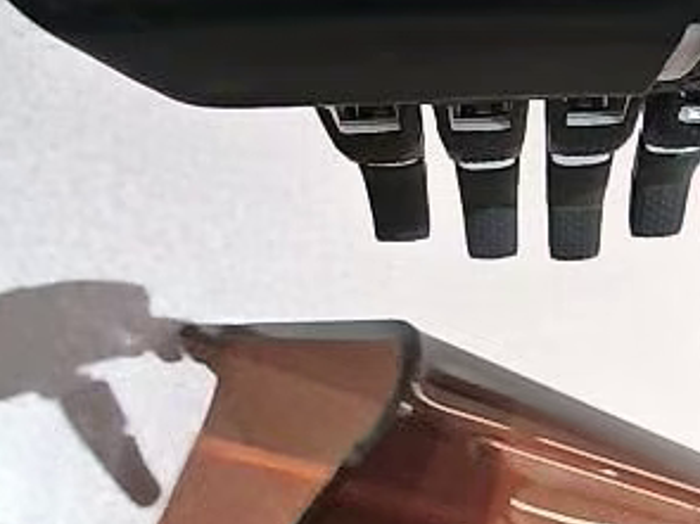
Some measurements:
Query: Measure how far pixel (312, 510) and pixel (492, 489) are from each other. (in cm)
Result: approximately 7.6 centimetres
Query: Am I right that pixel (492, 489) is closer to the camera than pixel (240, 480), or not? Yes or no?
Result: yes
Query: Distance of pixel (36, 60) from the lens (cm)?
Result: approximately 62.4 centimetres
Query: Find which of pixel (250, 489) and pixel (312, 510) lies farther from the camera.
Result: pixel (250, 489)
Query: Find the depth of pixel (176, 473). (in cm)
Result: approximately 60.9 centimetres
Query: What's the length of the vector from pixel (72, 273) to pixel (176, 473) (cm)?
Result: approximately 16.1 centimetres
